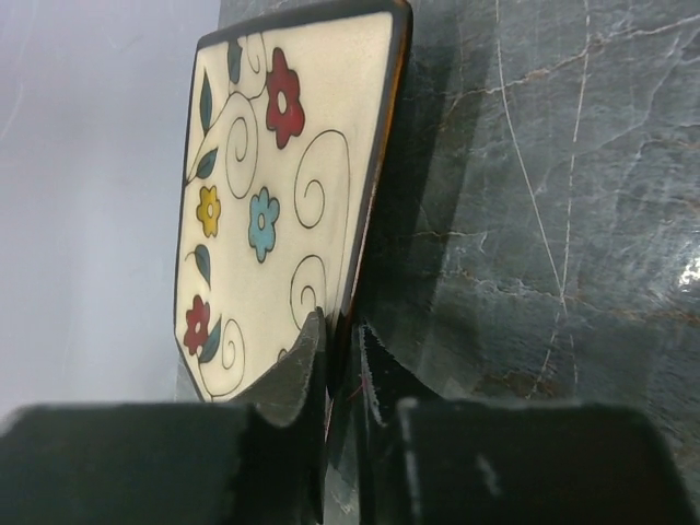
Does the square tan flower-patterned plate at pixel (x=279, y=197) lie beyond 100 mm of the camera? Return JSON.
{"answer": true}
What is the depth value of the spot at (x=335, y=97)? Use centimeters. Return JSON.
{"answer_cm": 14.7}
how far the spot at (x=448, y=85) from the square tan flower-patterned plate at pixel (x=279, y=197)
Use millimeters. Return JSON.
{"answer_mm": 86}
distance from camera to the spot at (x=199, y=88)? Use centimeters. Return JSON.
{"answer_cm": 26.3}
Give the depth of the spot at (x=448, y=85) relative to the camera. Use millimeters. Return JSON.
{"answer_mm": 135}
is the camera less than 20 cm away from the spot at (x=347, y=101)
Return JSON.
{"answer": true}
